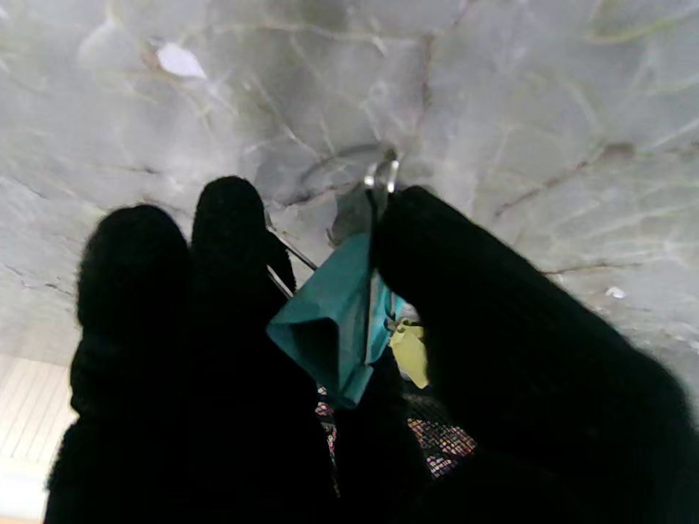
Operator: Please tell me the depth of the surface at (504, 332) as seen from the camera.
Robot: From where the picture was taken, the surface at (504, 332) is about 6.8 cm away.
Operator: Of the two, the surface at (387, 49) and the surface at (189, 132), which one is farther back?
Robot: When the surface at (387, 49) and the surface at (189, 132) are compared by camera distance, the farther is the surface at (189, 132).
Operator: What's the distance to the surface at (529, 100) from the camera position?
Robot: In camera coordinates, the surface at (529, 100) has a depth of 8.4 cm.
Operator: Measure the surface at (189, 132) to the surface at (564, 87), straight line.
Robot: The distance of the surface at (189, 132) from the surface at (564, 87) is about 8.1 cm.
